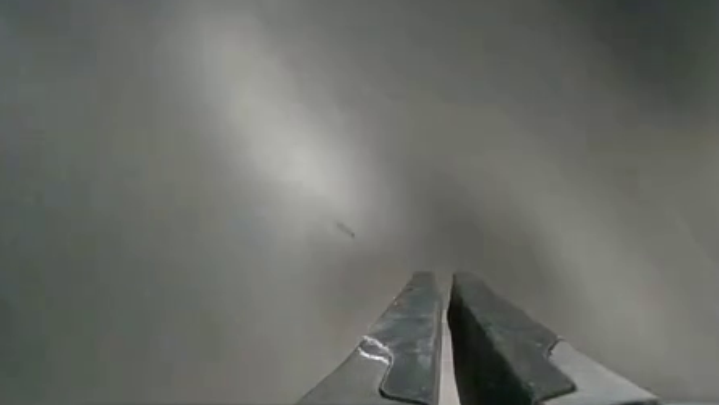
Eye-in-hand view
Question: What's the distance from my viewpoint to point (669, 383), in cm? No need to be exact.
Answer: 21 cm

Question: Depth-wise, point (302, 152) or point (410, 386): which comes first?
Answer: Point (410, 386)

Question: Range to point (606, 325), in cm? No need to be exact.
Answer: 22 cm

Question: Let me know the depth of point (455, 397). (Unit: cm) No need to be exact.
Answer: 23 cm

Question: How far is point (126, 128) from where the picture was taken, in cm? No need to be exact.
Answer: 25 cm

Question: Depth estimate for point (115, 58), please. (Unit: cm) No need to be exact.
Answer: 25 cm

